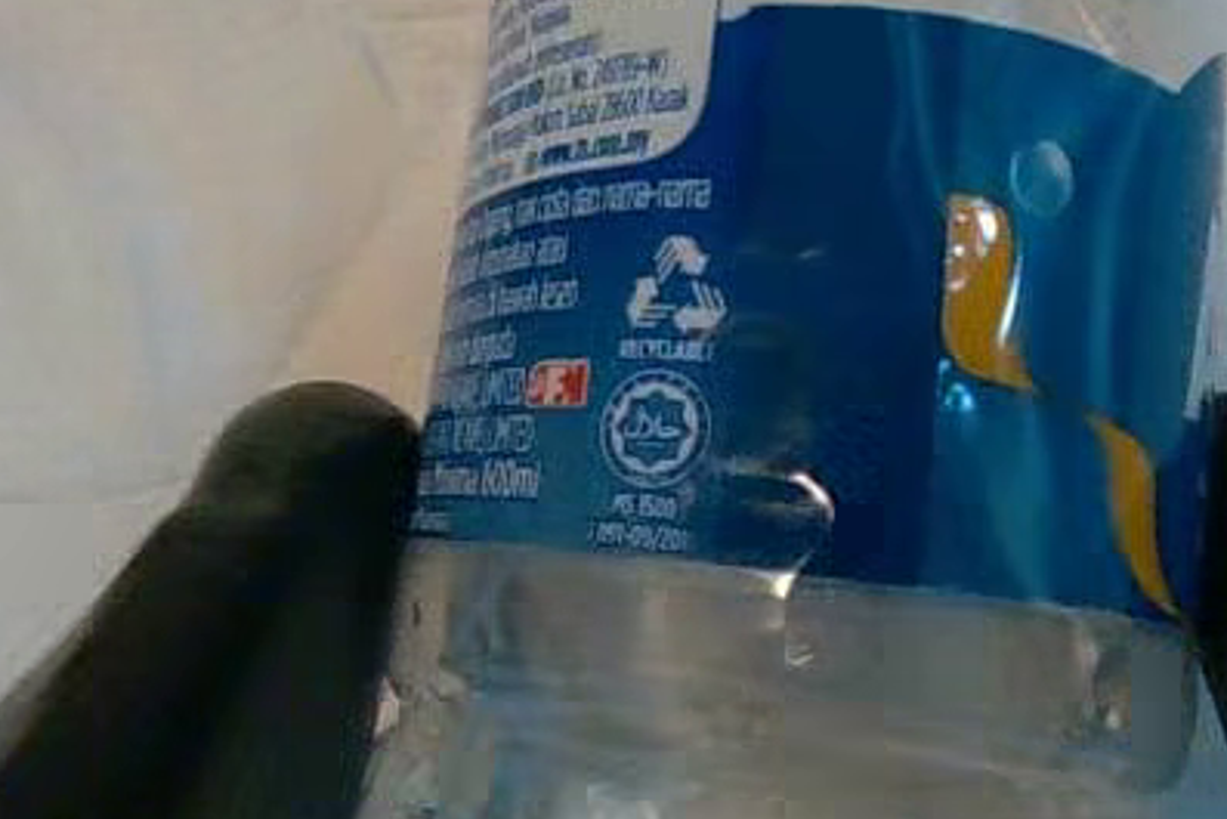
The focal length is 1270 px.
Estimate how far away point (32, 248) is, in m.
0.150
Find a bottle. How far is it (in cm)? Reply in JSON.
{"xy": [792, 672], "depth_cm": 7.3}
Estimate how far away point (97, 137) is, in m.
0.154
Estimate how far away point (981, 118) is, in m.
0.078
